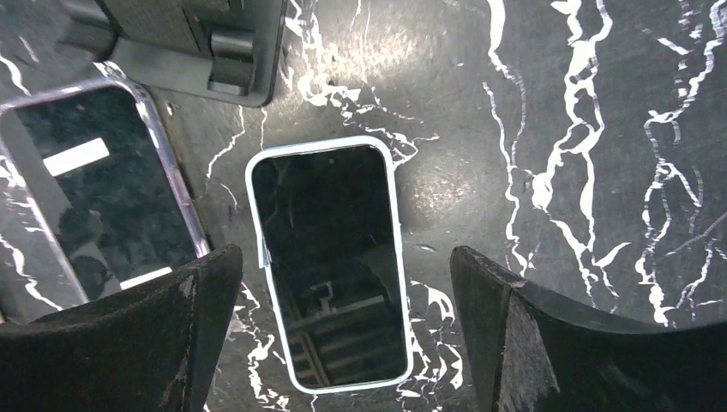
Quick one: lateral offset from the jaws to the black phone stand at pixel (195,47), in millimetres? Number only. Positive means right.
-56
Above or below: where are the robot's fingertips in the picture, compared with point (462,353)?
above
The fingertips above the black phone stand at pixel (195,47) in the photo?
no
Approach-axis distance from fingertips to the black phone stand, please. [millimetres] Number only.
57
